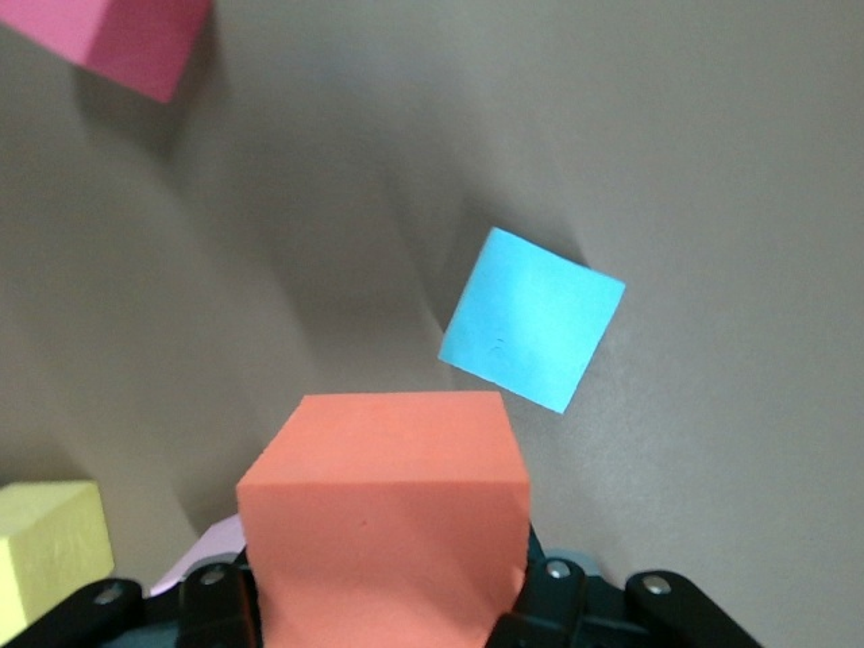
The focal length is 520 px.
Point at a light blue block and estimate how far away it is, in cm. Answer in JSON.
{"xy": [533, 317], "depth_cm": 21.6}
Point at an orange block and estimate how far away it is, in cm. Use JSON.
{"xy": [386, 519], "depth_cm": 10.7}
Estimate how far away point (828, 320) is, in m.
0.26
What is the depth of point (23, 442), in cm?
31.2
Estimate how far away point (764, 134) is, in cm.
24.9
